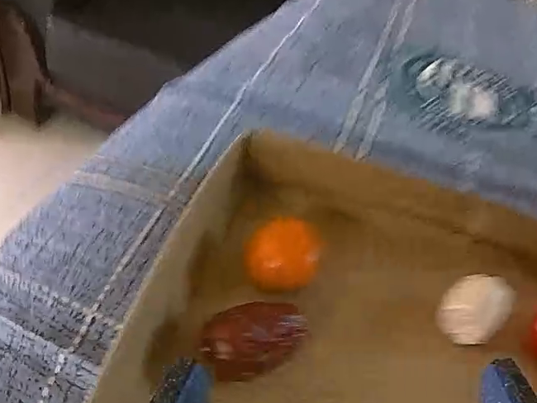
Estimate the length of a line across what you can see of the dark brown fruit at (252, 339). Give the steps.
Real span ≈ 2.9 cm
Opposite edges: (240, 305), (265, 374)
Apparent span = sqrt((265 - 240)^2 + (374 - 305)^2) = 73 px
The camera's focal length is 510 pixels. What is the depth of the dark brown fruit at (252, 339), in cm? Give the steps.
Depth = focal length * real span / apparent span = 510 * 2.9 / 73 = 20.3 cm
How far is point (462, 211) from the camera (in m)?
0.268
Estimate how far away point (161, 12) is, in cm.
105.9
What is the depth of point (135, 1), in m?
1.070
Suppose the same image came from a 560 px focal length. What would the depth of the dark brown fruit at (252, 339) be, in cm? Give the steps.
Depth = focal length * real span / apparent span = 560 * 2.9 / 73 = 22.2 cm
